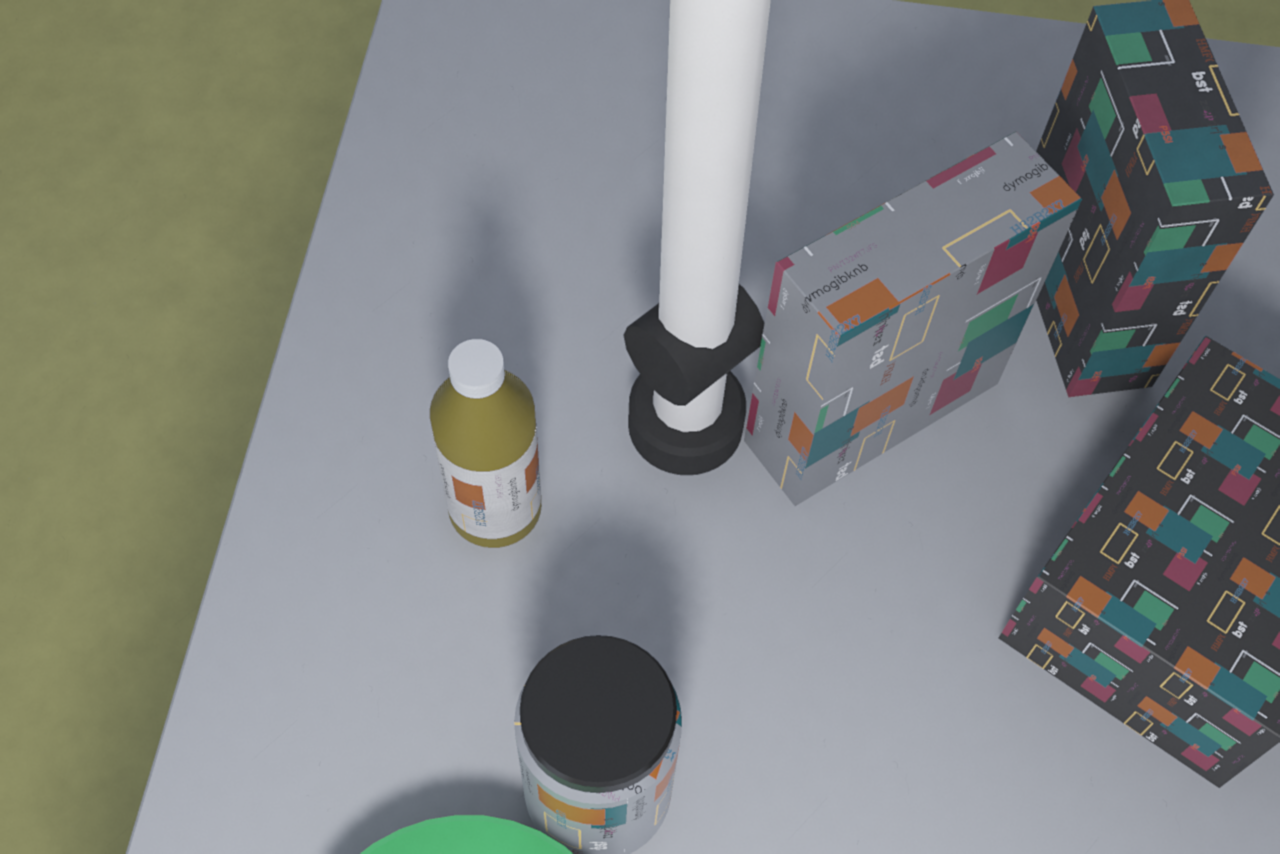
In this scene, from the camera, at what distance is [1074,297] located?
1.011 meters

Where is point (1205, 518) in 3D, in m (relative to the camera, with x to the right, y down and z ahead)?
(0.331, 0.054, 0.893)

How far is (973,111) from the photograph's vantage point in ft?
3.821

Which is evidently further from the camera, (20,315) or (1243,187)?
(20,315)

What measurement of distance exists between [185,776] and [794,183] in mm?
589

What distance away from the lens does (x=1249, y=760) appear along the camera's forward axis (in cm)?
86.9

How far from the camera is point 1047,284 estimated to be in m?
1.056

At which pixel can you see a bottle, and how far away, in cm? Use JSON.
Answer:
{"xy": [487, 447], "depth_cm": 86.7}

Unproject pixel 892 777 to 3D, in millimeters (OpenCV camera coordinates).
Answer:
(151, 210, 915)

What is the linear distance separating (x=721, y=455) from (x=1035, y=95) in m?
0.412

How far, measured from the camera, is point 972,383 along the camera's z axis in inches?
39.92

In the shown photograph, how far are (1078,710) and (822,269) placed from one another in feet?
1.072

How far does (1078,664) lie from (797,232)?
37.2 centimetres

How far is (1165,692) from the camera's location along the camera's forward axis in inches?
34.42

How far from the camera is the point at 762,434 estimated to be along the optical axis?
98.6cm

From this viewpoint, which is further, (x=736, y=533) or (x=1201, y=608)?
(x=736, y=533)

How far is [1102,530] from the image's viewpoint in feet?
2.912

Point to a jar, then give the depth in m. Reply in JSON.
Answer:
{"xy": [598, 744], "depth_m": 0.765}
